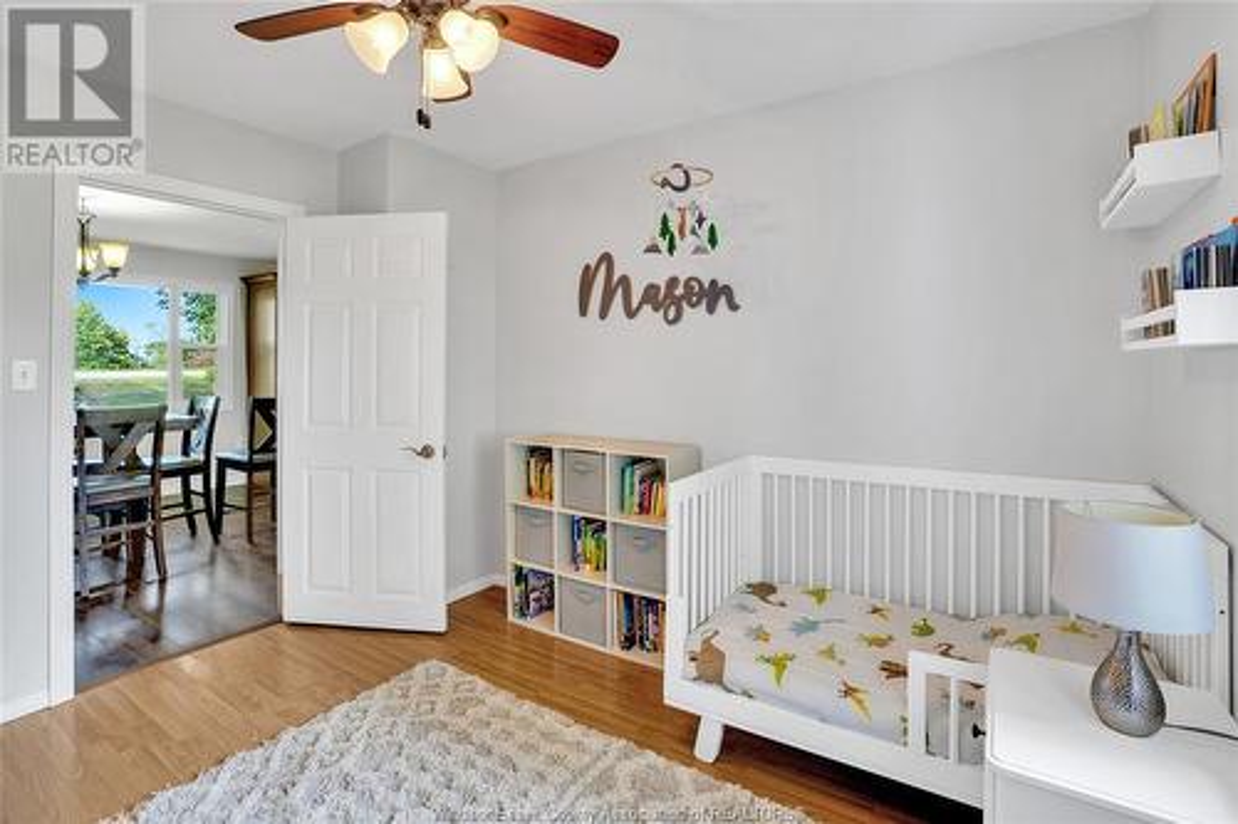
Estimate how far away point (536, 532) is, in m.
3.076
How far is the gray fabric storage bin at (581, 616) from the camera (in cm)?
287.5
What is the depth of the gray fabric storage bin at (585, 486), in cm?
286.1
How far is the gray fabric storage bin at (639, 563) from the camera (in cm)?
270.7
